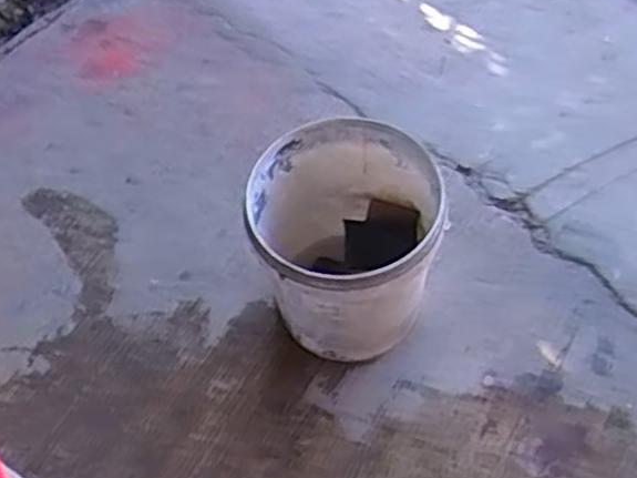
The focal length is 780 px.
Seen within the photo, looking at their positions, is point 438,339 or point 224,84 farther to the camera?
point 224,84

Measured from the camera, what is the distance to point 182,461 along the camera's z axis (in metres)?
1.264

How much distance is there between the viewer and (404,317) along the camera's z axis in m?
1.295

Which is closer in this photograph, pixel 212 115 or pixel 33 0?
pixel 212 115

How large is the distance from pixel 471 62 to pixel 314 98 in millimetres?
423

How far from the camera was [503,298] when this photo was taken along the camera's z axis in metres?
1.414

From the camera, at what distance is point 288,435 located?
1284 mm

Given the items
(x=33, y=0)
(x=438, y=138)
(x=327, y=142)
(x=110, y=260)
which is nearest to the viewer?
(x=327, y=142)

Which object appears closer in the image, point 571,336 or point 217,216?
point 571,336

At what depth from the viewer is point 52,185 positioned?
157.1 cm

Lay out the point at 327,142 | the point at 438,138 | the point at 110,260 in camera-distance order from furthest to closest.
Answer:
the point at 438,138 > the point at 110,260 > the point at 327,142

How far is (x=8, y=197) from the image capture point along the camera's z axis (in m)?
1.567

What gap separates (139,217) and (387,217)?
0.501m

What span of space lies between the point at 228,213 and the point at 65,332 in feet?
1.192

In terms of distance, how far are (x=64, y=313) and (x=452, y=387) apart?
69.4cm

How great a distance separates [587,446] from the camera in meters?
1.272

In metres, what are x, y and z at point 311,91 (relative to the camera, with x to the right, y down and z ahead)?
(-0.014, -0.326, 1.733)

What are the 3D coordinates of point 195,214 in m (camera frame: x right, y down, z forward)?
(-0.239, -0.047, 1.534)

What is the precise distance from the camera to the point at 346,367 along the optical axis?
1346mm

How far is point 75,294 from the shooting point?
1.429 m

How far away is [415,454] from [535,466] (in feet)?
0.633

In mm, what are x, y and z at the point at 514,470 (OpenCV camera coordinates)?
(314, 371, 1244)

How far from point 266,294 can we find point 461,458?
0.445m
